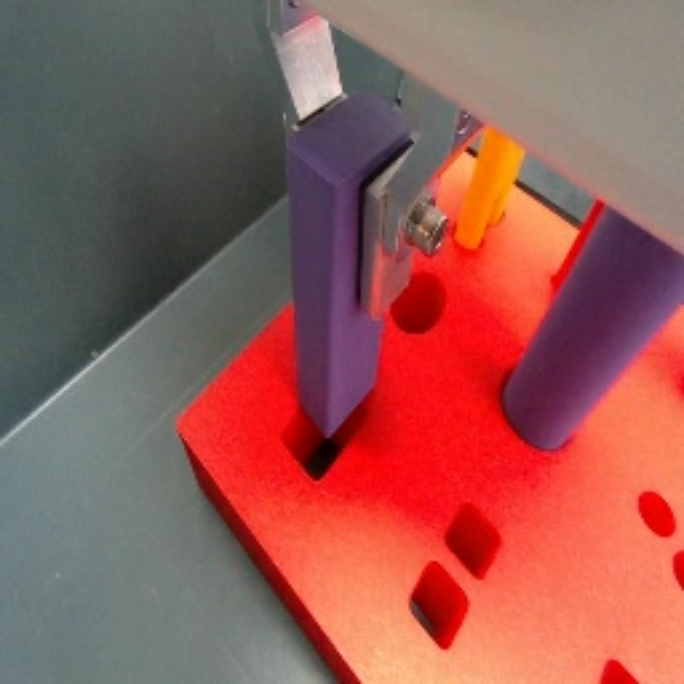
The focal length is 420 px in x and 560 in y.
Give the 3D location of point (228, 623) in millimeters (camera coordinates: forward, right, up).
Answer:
(193, -49, -99)

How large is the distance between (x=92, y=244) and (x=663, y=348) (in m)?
0.32

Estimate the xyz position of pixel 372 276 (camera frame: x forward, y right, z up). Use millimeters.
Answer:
(137, 13, 16)

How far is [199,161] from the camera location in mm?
265

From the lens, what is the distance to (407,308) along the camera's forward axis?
24.7cm

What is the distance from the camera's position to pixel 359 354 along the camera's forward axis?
0.556ft

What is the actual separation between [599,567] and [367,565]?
94 mm

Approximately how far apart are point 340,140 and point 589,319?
0.10m

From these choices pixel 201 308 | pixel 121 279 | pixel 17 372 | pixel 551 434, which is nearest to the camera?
pixel 551 434

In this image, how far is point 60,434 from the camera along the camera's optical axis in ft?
0.75

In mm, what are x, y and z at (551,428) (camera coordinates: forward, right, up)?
(177, 93, -28)

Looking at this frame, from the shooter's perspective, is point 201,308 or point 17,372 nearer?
point 17,372

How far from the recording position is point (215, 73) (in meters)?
0.25

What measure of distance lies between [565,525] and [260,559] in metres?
0.13

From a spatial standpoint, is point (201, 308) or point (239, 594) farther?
point (201, 308)

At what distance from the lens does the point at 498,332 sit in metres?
0.22

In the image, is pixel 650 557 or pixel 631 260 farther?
pixel 650 557

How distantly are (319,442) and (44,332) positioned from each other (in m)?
0.16

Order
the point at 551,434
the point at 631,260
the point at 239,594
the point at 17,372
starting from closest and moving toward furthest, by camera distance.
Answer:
the point at 631,260 < the point at 551,434 < the point at 239,594 < the point at 17,372

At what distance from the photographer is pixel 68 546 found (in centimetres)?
20.3

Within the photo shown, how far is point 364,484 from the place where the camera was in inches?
6.92

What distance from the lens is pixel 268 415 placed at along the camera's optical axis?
0.616 ft

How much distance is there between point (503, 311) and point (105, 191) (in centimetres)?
22.4
